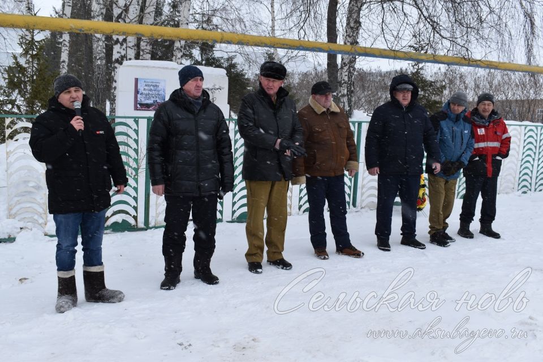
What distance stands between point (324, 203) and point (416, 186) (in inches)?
44.3

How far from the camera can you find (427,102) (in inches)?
636

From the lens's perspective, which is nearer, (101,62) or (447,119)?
(447,119)

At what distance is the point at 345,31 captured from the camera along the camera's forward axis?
8.61 m

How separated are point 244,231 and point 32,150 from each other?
3192 millimetres

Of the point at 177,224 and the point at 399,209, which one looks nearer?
the point at 177,224

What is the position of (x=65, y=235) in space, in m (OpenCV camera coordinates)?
(-1.46, 0.39, 3.31)

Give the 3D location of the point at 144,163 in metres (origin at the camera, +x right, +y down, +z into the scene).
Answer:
(-1.55, -0.21, 5.69)

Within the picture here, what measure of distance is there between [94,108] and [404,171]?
3.23 m

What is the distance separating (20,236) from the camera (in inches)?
200

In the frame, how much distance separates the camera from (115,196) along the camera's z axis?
5.56m

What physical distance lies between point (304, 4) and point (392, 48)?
238cm

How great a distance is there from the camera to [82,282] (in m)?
3.95

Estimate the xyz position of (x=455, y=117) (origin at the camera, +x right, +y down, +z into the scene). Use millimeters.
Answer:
(2137, -741, 5438)

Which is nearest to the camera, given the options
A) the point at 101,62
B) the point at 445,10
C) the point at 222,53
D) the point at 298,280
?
the point at 298,280

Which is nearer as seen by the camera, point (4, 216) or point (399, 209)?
point (4, 216)

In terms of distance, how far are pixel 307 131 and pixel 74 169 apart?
7.51ft

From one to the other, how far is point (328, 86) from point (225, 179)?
1488 mm

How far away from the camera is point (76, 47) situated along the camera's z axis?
23250mm

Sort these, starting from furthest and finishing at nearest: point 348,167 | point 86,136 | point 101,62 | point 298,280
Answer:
point 101,62
point 348,167
point 298,280
point 86,136

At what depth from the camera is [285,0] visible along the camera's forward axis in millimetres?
9328

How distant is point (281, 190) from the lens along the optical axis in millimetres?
4391

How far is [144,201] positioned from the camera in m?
5.75
